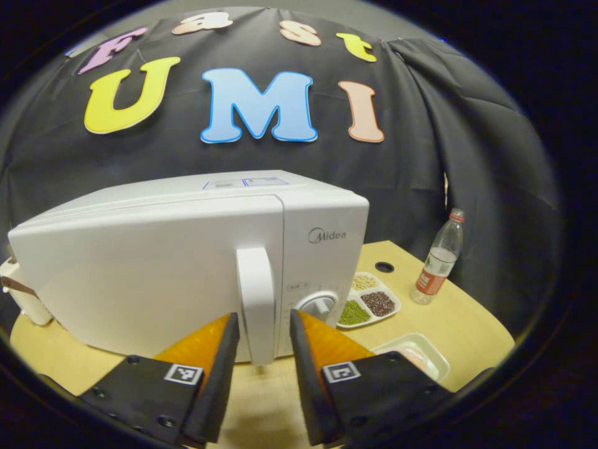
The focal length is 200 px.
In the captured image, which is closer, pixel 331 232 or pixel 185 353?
pixel 185 353

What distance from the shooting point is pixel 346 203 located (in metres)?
0.152

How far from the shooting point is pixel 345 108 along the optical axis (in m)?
0.580

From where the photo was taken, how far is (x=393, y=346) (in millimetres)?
264

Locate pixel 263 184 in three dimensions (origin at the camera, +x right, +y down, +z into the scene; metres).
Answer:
(-0.035, -0.045, 0.194)

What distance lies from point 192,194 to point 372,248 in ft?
1.983

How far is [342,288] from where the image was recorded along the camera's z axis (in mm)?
189

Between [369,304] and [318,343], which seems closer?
[318,343]

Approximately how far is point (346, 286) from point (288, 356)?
0.176m

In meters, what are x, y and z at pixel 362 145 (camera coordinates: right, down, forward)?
(0.236, -0.313, 0.635)

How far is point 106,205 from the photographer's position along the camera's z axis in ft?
0.392

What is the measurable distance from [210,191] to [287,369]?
288 mm

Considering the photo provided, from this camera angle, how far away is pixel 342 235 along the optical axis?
160 millimetres

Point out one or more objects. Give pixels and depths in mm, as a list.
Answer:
- closed microwave (145,274): 119 mm

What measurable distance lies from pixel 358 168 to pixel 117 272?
705mm

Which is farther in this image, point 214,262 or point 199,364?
point 214,262

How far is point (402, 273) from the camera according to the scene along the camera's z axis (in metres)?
0.492

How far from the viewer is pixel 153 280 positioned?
0.404 feet
